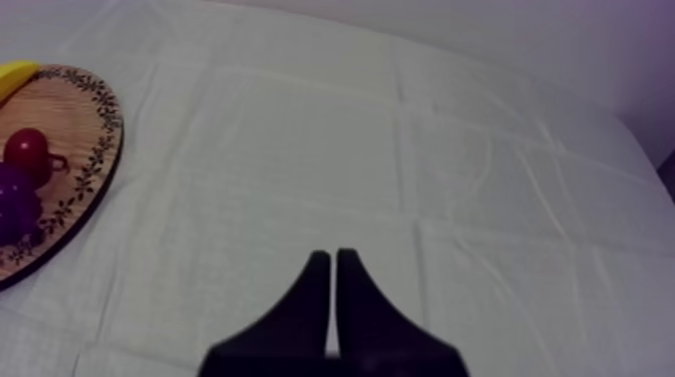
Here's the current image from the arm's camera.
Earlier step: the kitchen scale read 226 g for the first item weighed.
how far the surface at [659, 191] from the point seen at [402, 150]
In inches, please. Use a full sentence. The vector from the surface at [659, 191] to the point seen at [402, 150] has a length of 19.7 in.
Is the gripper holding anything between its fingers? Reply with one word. No
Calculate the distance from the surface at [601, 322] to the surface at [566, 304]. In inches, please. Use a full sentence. The Euclidean distance from the surface at [601, 322] to the surface at [566, 304] measures 2.0 in.
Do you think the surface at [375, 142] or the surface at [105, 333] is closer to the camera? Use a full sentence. When the surface at [375, 142] and the surface at [105, 333] are compared by distance to the camera, the closer is the surface at [105, 333].
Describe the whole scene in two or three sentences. A dark two-fingered gripper points out over a surface covered with a creased white cloth. At the left edge is part of a round wooden board with a dark leafy border, holding a red item, a purple bumpy item and something yellow. The rest of the cloth is clear.
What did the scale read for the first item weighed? 226 g
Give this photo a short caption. Gripper above a white-covered table
